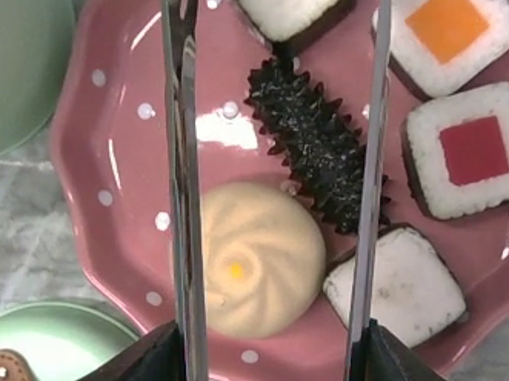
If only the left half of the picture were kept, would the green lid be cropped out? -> no
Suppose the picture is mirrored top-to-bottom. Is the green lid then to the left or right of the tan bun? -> left
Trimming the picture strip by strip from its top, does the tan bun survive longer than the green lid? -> no
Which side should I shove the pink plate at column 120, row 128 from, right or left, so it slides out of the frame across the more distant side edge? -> left
